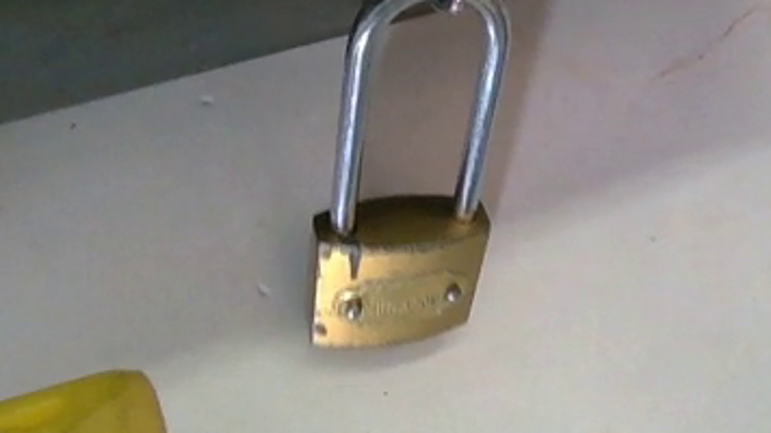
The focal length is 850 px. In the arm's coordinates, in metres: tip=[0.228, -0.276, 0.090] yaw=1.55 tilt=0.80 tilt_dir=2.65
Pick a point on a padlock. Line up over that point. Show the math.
Padlock: at (397, 269)
Where the gripper would land: (355, 361)
Offset right in the picture ≈ 0.000 m
Offset up in the picture ≈ 0.016 m
Picture right, in the arm's axes = (cos(yaw), sin(yaw)) = (cos(1.55), sin(1.55)) = (0.021, 1.000)
Picture up, in the arm's axes = (-sin(yaw), cos(yaw)) = (-1.000, 0.021)
Move = offset right * picture right + offset up * picture up = 0.000 * (0.021, 1.000) + 0.016 * (-1.000, 0.021) = (-0.016, 0.000) m
Target = tip + move = (0.228, -0.276) + (-0.016, 0.000) = (0.212, -0.276) m
Length of the move = sqrt((-0.016)^2 + 0.000^2) = 0.016 m
Lined up already (within 0.02 m)? 0.016 < 0.02, so yes
